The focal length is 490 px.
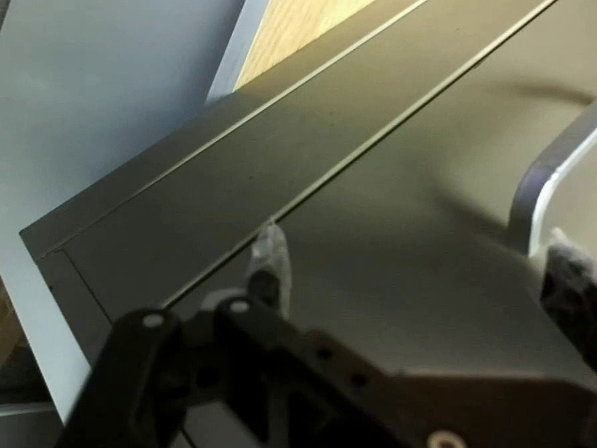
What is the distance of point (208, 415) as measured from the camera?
16.9 cm

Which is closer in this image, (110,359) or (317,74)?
(110,359)

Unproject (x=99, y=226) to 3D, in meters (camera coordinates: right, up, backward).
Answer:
(-0.105, -0.001, -0.264)

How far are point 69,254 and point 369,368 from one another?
0.212 metres

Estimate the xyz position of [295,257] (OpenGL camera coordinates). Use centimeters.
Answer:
(-0.1, -1.4, -20.9)

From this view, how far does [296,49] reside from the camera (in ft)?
1.180

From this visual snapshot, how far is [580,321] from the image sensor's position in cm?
13.7

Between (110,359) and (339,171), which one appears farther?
(339,171)

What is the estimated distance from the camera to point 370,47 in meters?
0.318

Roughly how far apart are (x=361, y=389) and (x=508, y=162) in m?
0.162

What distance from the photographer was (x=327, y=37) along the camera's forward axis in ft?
1.144

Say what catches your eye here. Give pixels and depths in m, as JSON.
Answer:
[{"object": "handle", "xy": [584, 135], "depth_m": 0.165}]

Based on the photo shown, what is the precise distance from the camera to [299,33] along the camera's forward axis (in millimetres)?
359

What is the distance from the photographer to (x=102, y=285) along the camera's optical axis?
0.758 ft

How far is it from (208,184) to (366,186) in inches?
3.47

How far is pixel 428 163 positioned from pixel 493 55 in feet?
0.309

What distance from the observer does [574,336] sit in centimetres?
13.9
